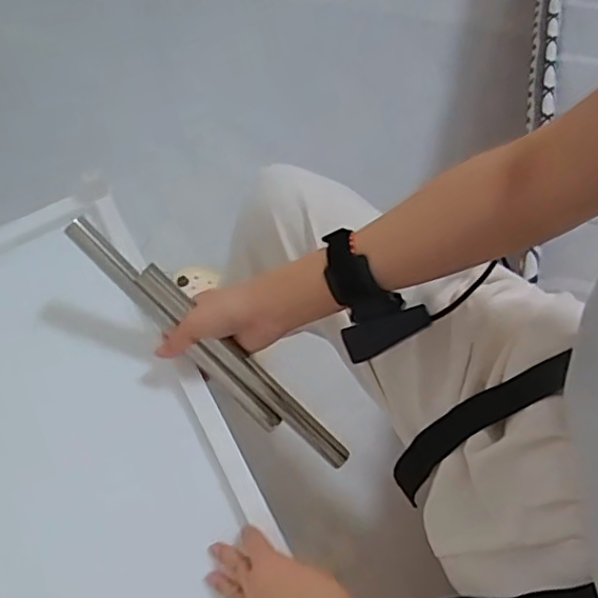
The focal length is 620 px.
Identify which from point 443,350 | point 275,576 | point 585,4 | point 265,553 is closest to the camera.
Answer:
point 275,576

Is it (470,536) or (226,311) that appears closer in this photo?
(470,536)

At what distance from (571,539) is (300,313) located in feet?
0.802

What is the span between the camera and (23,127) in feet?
4.171

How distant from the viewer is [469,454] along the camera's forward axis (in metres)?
0.460

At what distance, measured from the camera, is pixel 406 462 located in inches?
22.36

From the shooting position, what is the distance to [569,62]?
31.76 inches

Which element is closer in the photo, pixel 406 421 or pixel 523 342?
pixel 523 342

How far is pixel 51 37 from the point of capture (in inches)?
57.70

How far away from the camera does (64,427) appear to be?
0.630 metres

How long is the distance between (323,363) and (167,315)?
55.1cm

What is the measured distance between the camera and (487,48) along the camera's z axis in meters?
1.751

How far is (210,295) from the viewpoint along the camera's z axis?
20.84 inches

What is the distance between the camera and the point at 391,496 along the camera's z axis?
38.16 inches

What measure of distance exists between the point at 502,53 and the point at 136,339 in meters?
1.573

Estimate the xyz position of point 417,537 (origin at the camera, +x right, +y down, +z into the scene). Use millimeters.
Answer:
(170, 343, 892)

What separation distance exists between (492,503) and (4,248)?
518 millimetres

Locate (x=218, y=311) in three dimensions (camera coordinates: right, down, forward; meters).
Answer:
(-0.067, 0.010, 0.514)

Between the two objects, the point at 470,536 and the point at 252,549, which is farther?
the point at 252,549

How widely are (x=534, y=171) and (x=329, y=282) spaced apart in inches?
6.57

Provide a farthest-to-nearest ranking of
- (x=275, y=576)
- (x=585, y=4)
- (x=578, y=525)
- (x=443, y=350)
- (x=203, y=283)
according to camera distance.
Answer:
(x=203, y=283) → (x=585, y=4) → (x=443, y=350) → (x=275, y=576) → (x=578, y=525)

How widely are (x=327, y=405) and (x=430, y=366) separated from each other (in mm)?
554

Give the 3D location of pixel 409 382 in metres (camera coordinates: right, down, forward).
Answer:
(0.097, 0.074, 0.544)
